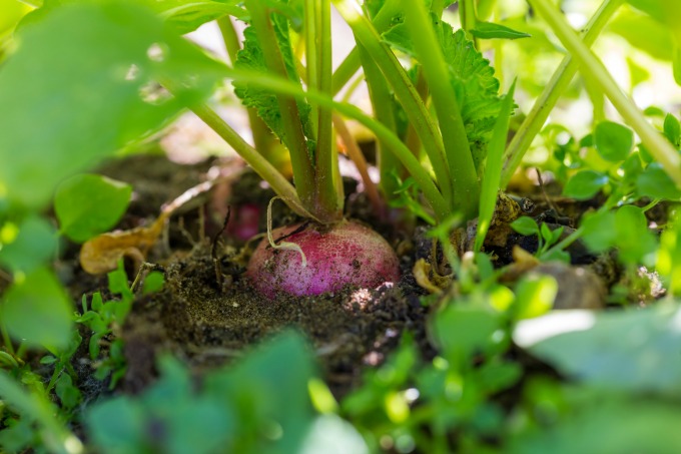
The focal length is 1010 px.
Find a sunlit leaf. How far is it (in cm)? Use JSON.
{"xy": [90, 204], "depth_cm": 26.9}
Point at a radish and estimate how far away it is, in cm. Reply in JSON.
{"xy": [322, 261], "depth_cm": 32.3}
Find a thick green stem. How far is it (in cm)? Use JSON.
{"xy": [363, 119], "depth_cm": 27.5}
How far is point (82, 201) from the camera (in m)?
0.269
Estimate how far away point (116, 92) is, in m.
0.228
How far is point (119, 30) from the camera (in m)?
0.232
